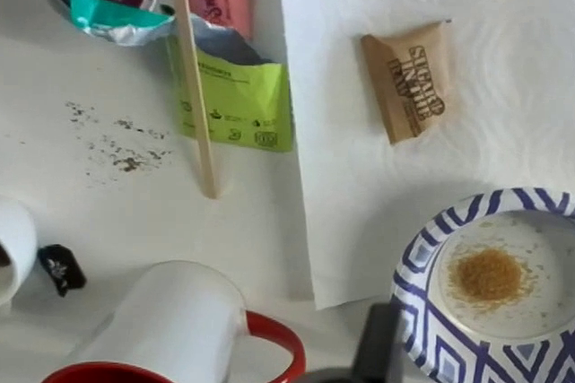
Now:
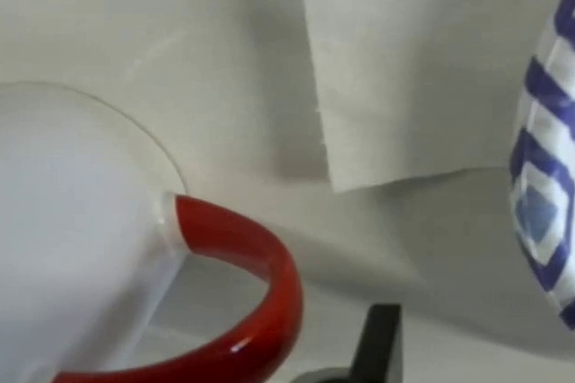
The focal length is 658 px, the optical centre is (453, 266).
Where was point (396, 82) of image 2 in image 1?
[343, 264]
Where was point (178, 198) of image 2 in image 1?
[246, 312]
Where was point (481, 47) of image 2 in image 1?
[379, 250]
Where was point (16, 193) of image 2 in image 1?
[195, 321]
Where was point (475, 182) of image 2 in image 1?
[380, 300]
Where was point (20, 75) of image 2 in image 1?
[173, 257]
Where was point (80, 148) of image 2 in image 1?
[209, 295]
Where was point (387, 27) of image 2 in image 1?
[340, 245]
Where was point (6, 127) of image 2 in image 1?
[181, 289]
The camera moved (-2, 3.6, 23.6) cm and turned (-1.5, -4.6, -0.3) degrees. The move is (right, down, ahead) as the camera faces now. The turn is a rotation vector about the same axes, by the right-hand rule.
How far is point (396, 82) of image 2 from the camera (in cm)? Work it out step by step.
Match in image 1: (343, 264)
Lens distortion: small
Without the rotation = (343, 264) rotated by (1.5, 4.6, 0.3) degrees = (397, 246)
Shift in y = 246 - 82 = 164 px
Pixels from centre = 246 - 266 = -20 px
Depth = (focal length * move down - pixels from centre * move ahead) / shift = (658 * 3.6 - (-20) * 23.6) / 164 = (2368.8 - (-472)) / 164 = 2840.8 / 164 = 17.3 cm
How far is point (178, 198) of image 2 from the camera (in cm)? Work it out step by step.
Match in image 1: (246, 312)
Lens distortion: small
Without the rotation = (246, 312) rotated by (1.5, 4.6, 0.3) degrees = (303, 293)
Shift in x = 303 - 178 = 125 px
Pixels from centre = 303 - 453 = -150 px
Depth = (focal length * move right - pixels from centre * move ahead) / shift = (658 * (-2) - (-150) * 23.6) / 125 = (-1316 - (-3540)) / 125 = 2224 / 125 = 17.8 cm
